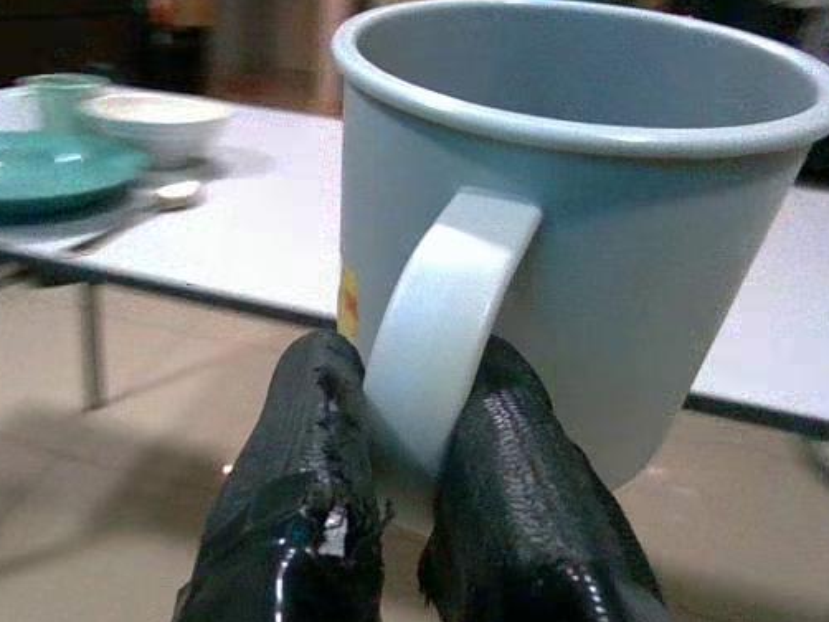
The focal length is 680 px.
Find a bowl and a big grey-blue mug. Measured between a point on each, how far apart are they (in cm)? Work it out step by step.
Bowl: pixel (174, 129), depth ≈ 69.1 cm
Big grey-blue mug: pixel (567, 170), depth ≈ 8.5 cm
Offset across the image ≈ 26.0 cm
Depth offset = 69.1 - 8.5 = 60.6 cm
Straight-line distance = sqrt(offset across the image^2 + depth offset^2) = sqrt(26.0^2 + 60.6^2) = 65.9 cm
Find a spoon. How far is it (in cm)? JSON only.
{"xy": [177, 195], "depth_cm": 63.7}
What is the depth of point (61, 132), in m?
0.751
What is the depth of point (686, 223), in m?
0.090
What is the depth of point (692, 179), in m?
0.085
